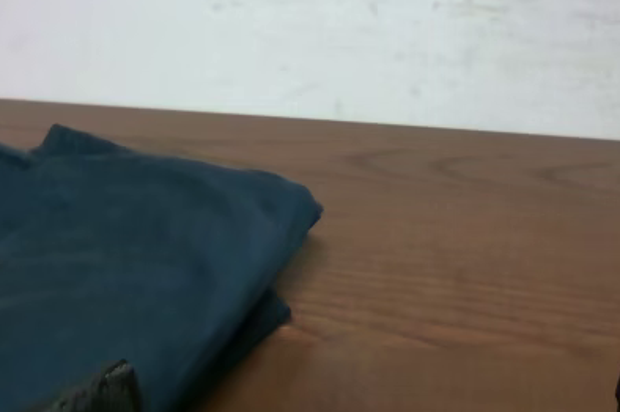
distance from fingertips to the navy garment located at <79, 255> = 22.8 centimeters.
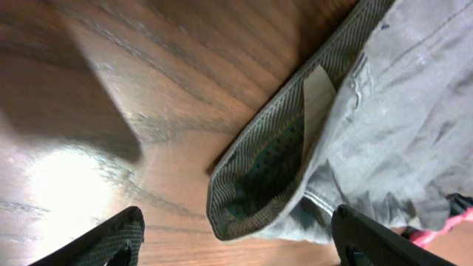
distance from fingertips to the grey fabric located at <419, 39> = 15.5 centimeters.
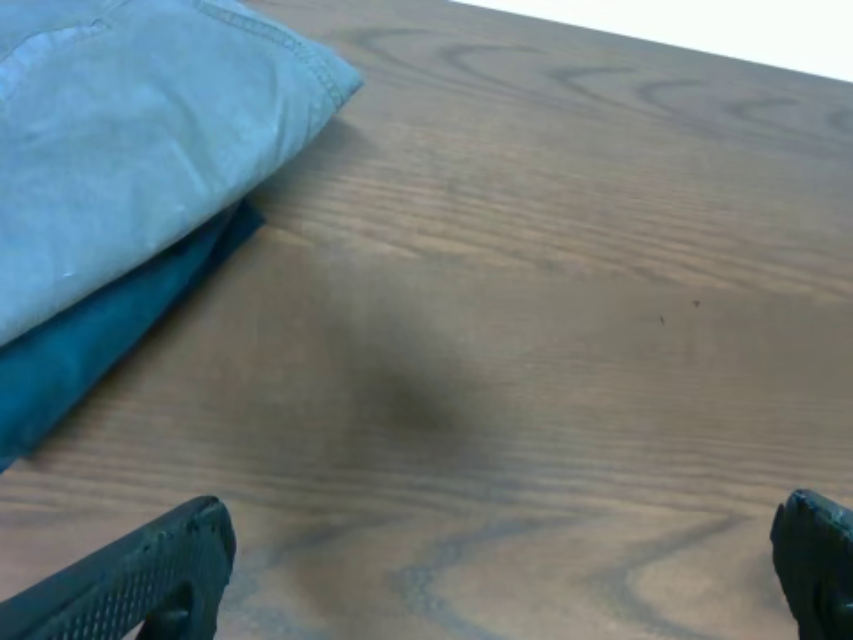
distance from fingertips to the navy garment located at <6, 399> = 24.8 centimeters.
